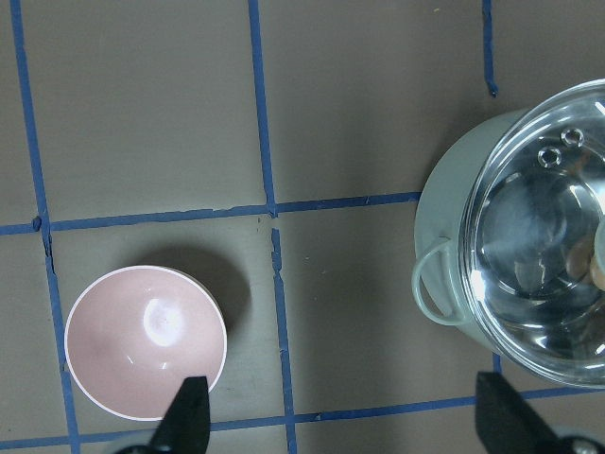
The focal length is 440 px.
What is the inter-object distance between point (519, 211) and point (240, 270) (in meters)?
0.293

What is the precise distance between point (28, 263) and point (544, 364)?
51.2 centimetres

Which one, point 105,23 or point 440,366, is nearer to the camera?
point 105,23

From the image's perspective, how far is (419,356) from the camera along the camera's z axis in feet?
1.621

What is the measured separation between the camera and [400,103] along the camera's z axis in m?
0.468

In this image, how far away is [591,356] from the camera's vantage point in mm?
388

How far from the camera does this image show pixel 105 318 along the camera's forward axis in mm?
441

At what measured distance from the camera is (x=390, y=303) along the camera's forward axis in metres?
0.487

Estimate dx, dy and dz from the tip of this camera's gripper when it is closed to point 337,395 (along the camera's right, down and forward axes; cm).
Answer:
(2.5, 13.1, 33.4)

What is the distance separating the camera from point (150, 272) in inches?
17.10

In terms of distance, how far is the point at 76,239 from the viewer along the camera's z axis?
46.6 centimetres

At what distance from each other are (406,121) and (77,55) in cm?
34.9

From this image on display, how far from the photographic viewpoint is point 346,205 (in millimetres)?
474

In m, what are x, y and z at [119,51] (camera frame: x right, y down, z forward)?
(-0.190, -0.182, 0.449)

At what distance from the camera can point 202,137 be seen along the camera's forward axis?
46.1 cm

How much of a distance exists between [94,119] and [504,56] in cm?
43.8

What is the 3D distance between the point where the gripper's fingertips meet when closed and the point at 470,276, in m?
0.225

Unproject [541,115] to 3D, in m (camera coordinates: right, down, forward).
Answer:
(0.184, -0.088, 0.341)

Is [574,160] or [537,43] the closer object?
[574,160]

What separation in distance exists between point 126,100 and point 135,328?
0.785ft

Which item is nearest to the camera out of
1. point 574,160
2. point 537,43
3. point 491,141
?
point 491,141

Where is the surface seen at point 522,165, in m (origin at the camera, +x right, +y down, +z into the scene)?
(0.211, -0.062, 0.426)

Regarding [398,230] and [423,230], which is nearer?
[423,230]

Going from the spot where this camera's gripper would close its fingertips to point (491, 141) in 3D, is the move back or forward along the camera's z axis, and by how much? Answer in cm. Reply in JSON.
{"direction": "forward", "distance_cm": 20.4}

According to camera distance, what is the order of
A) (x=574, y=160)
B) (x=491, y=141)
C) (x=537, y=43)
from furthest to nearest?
(x=537, y=43)
(x=574, y=160)
(x=491, y=141)

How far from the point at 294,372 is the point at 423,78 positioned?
0.348 metres

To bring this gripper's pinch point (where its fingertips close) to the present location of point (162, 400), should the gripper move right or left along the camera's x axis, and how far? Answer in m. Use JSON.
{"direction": "left", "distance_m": 0.154}
